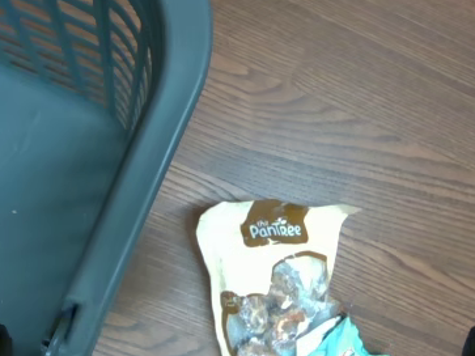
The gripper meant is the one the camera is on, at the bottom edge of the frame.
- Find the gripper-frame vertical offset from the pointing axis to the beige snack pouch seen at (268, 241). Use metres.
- Down 0.141 m
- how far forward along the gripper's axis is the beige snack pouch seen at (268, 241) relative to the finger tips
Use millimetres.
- 273 mm
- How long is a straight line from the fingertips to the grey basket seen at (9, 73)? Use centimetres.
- 38.7 cm
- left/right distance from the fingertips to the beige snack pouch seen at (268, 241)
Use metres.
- Right 0.036 m
